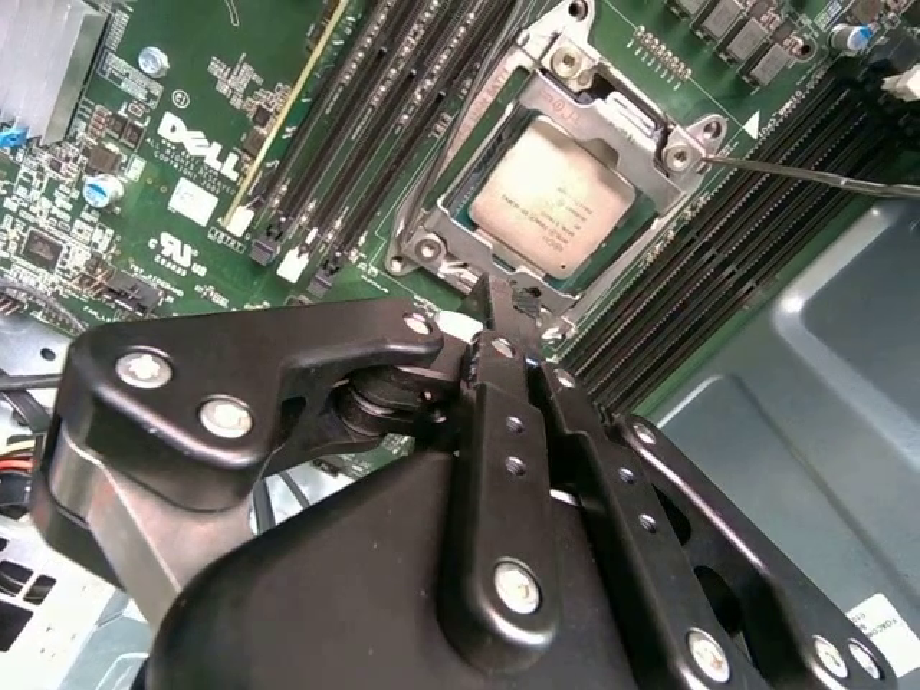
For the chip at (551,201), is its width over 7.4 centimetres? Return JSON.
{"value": false}
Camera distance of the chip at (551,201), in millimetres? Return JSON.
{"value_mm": 181}
